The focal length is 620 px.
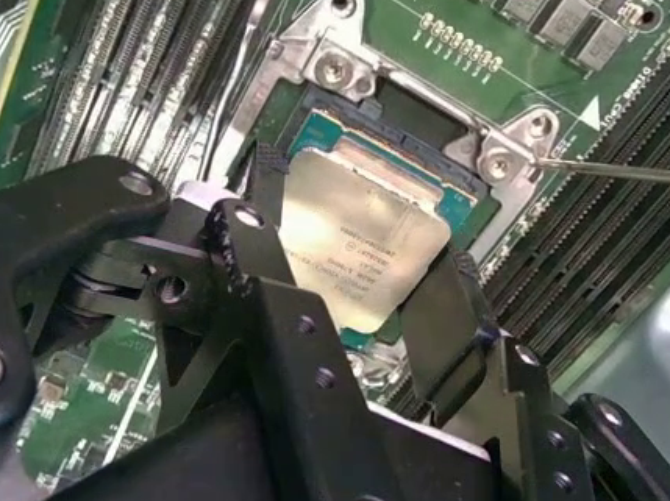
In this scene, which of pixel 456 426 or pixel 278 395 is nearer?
pixel 278 395

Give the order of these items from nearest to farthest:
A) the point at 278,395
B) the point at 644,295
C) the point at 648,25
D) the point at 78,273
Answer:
the point at 278,395
the point at 78,273
the point at 648,25
the point at 644,295

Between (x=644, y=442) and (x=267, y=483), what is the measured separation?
0.077 metres

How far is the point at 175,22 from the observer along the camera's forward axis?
0.138 m

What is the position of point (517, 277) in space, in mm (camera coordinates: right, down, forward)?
(50, 7, 172)

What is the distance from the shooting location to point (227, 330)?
3.71 inches

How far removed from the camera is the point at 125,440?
19.9 centimetres

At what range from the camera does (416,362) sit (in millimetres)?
144

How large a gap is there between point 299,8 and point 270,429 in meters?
0.099

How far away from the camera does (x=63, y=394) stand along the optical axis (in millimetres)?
189

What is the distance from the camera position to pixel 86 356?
0.182 meters

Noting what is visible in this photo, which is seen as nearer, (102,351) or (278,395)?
(278,395)

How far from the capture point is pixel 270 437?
0.244ft

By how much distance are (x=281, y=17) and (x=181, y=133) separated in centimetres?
3.6

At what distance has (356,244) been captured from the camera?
0.151 metres

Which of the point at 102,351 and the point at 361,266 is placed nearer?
the point at 361,266

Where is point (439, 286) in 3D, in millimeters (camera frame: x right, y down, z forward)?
(25, 9, 150)

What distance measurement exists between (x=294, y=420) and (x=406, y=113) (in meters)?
0.097

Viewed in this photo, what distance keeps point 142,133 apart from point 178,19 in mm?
28

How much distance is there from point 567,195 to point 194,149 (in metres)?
0.096

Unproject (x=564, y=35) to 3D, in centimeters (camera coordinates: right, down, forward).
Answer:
(5.0, -4.7, 13.7)

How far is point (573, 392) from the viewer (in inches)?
7.58

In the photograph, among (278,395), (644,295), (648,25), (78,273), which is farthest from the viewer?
(644,295)
